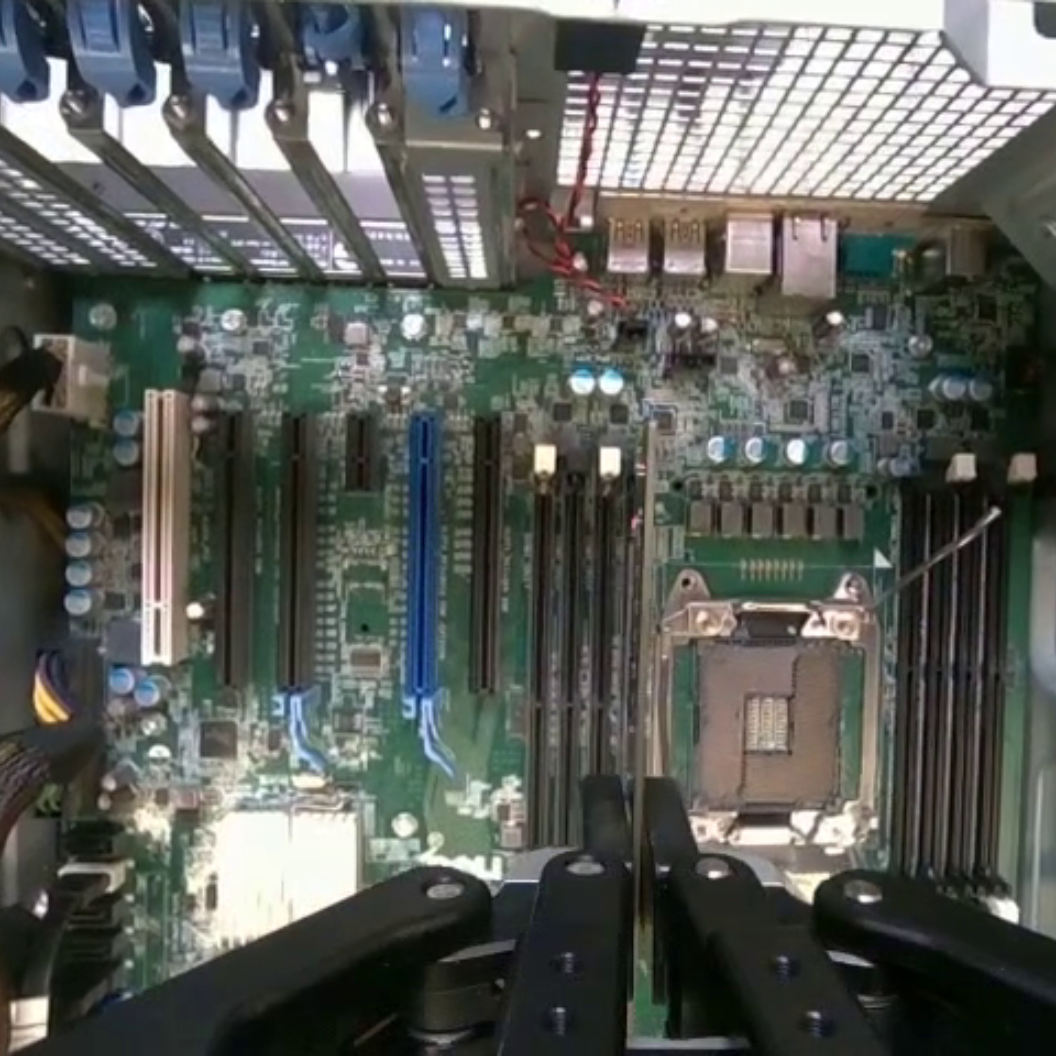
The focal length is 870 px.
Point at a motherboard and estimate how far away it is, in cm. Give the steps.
Location: (425, 559)
Endpoints: (74, 637), (895, 587)
Span in pixels = sqrt((895 - 74)^2 + (637 - 587)^2) = 823 px
Actual span: about 27.3 cm
Depth = focal length * actual span / span in pixels = 870 * 27.3 / 823 = 28.9 cm
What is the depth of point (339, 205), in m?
0.214
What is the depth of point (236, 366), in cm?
28.3
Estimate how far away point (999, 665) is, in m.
0.294
